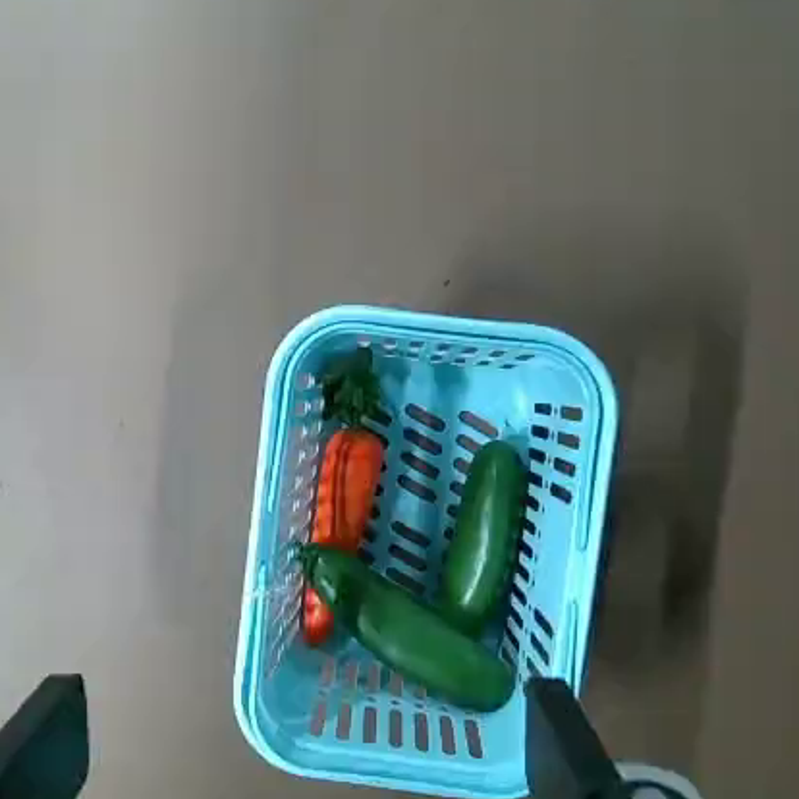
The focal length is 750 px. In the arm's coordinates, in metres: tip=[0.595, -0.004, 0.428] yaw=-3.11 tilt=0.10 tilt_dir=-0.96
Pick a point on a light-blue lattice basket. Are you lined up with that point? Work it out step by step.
Light-blue lattice basket: pixel (280, 595)
Going straight down, the gripper lands at: (371, 479)
Gap right in the image: about -0.057 m
Gap up in the image: about -0.069 m
Image right, in the arm's axes = (cos(yaw), sin(yaw)) = (cos(-3.11), sin(-3.11)) = (-1.000, -0.032)
Image up, in the arm's axes = (-sin(yaw), cos(yaw)) = (0.032, -1.000)
Move = gap right * image right + gap up * image up = -0.057 * (-1.000, -0.032) + (-0.069) * (0.032, -1.000) = (0.055, 0.071) m
Target = tip + move = (0.595, -0.004) + (0.055, 0.071) = (0.650, 0.067) m
Distance to move = sqrt(0.055^2 + 0.071^2) = 0.090 m
Lined up (within 0.02 m)? 0.090 >= 0.02, so no
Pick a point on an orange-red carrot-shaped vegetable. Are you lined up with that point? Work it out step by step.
Orange-red carrot-shaped vegetable: pixel (346, 489)
Going straight down, the gripper lands at: (371, 479)
Gap right in the image: about -0.018 m
Gap up in the image: about -0.007 m
Image right, in the arm's axes = (cos(yaw), sin(yaw)) = (cos(-3.11), sin(-3.11)) = (-1.000, -0.032)
Image up, in the arm's axes = (-sin(yaw), cos(yaw)) = (0.032, -1.000)
Move = gap right * image right + gap up * image up = -0.018 * (-1.000, -0.032) + (-0.007) * (0.032, -1.000) = (0.018, 0.008) m
Target = tip + move = (0.595, -0.004) + (0.018, 0.008) = (0.613, 0.004) m
Distance to move = sqrt(0.018^2 + 0.008^2) = 0.01970 m
Lined up (within 0.02 m)? 0.01970 < 0.02, so yes
